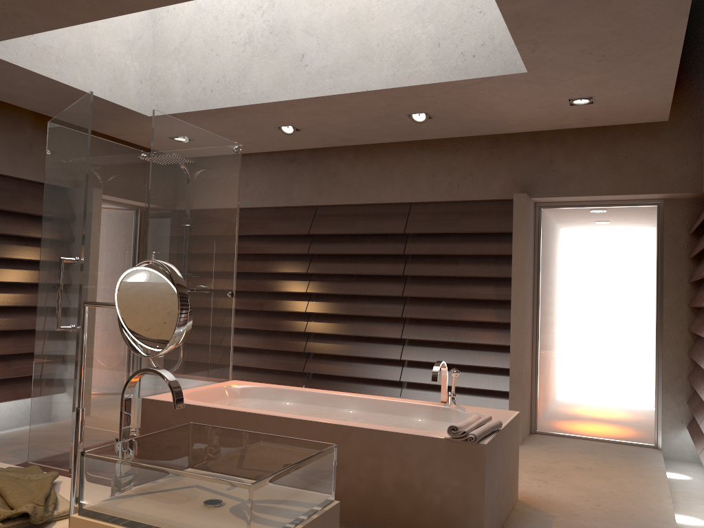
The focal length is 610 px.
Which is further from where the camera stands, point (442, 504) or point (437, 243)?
point (437, 243)

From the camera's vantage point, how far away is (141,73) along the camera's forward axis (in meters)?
4.78

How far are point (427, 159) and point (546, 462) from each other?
107 inches

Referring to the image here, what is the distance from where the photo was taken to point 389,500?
2.88 metres

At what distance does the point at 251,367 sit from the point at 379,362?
1.40 metres

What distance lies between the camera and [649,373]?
4.92 m

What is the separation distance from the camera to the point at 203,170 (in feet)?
13.3

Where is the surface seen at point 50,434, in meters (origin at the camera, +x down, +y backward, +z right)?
(0.99, -3.53, -1.74)

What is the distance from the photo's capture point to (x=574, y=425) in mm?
5135

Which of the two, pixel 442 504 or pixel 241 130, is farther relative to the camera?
pixel 241 130

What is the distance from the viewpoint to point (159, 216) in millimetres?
3677

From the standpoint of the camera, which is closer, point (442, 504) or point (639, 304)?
point (442, 504)

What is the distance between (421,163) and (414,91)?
1525 mm

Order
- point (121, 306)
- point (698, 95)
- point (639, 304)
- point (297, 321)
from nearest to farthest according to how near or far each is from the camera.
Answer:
point (121, 306)
point (698, 95)
point (639, 304)
point (297, 321)

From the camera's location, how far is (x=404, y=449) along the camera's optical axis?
2863 mm

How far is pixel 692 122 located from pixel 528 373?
2.34 metres

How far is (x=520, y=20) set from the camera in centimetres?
296

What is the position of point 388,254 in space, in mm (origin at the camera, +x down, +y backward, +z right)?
(-86, -5649, 334)

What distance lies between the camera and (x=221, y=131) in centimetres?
525

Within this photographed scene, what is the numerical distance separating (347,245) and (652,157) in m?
2.67

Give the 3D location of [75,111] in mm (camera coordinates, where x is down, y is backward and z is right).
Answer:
(-882, -3529, -1602)

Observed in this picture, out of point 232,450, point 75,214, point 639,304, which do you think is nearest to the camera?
point 232,450

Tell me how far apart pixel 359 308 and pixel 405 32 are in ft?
8.43
